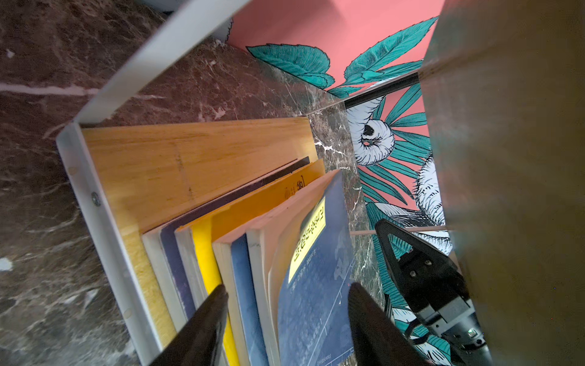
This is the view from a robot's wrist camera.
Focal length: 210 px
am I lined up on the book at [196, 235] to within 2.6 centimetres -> No
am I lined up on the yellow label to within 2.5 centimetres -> No
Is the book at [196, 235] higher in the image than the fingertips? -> Yes
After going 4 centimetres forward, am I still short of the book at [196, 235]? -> No
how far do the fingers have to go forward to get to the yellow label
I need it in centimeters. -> 8.5
